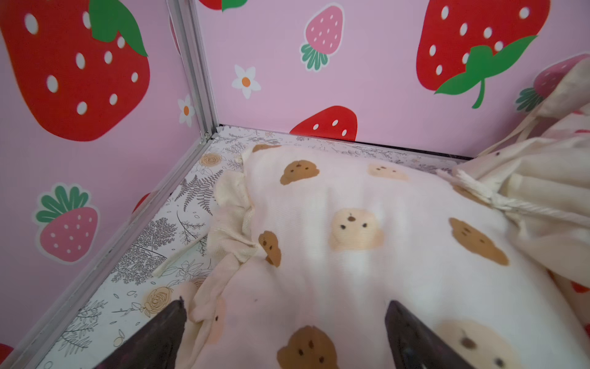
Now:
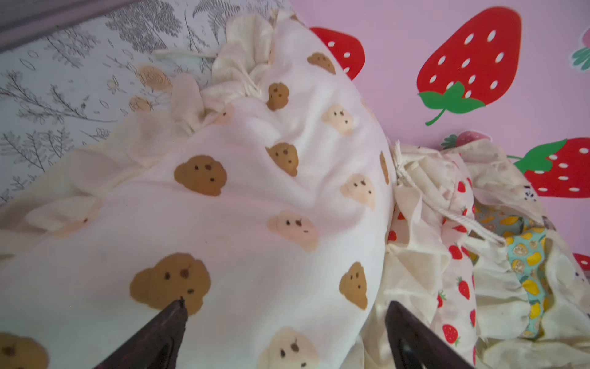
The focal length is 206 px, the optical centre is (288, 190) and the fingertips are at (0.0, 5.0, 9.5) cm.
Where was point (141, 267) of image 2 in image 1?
out of view
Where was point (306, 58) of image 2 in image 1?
[280, 181]
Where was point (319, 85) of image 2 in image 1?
[304, 205]
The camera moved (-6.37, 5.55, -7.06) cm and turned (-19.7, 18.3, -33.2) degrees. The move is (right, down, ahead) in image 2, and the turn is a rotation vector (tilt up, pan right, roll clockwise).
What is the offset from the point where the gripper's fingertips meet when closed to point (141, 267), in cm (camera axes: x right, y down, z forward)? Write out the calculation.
Same point in image 1: out of view, so can't triangulate
Estimated depth ≈ 11.9 cm
Right of the camera ≈ -8.5 cm
Down from the camera ≈ 4.2 cm
Offset = (right, down, depth) - fingertips = (-8.5, 4.2, 11.9) - (0.0, 5.0, 9.5) = (-8.5, -0.8, 2.4) cm
Is that point where the fingertips would close? no
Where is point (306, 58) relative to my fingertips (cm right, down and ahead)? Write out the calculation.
Same point in image 1: (280, 181)
Lens distortion: small
Corrected for the turn = (280, 181) rotated by (19.7, -18.3, 33.2) degrees = (240, 83)
Disparity in x = 240 - 306 = -66 px
Pixels from centre = 240 - 288 = -48 px
Depth = (focal length · move right - pixels from centre · move ahead) / disparity = (206 · (-6.37) - (-48) · (-7.06)) / (-66) = (-1312.22 - 338.88) / (-66) = -1651.1 / (-66) = 25.0 cm
Right of the camera ≈ 2.2 cm
Down from the camera ≈ -15.0 cm
Offset = (right, down, depth) - fingertips = (2.2, -15.0, 25.0) - (0.0, 5.0, 9.5) = (2.2, -20.0, 15.5) cm
Is that point where the fingertips would close? no
